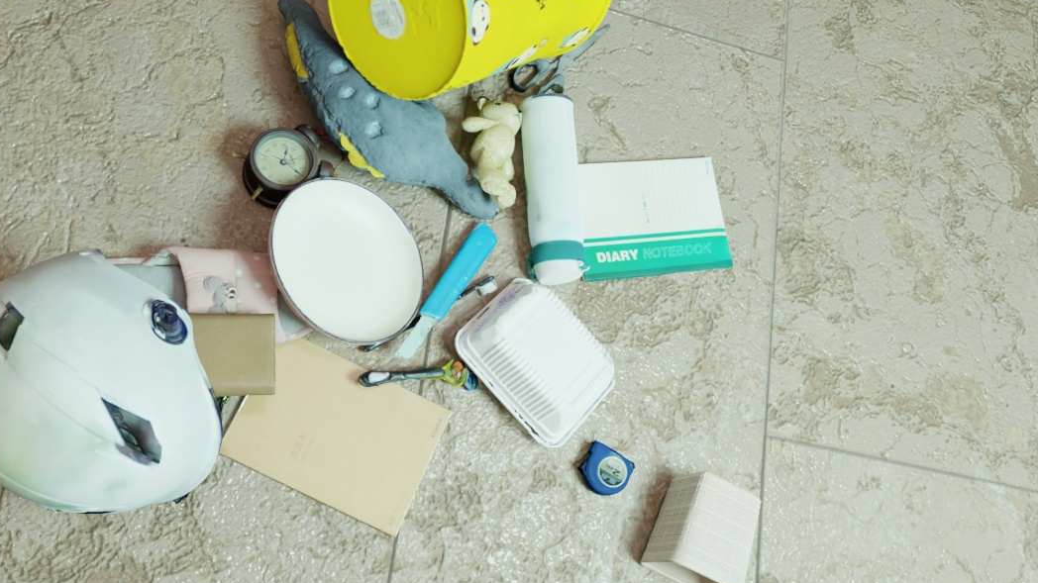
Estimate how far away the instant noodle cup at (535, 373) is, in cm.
102.5
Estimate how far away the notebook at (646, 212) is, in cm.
113.9
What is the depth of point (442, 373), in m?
0.992
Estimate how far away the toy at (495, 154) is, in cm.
106.2
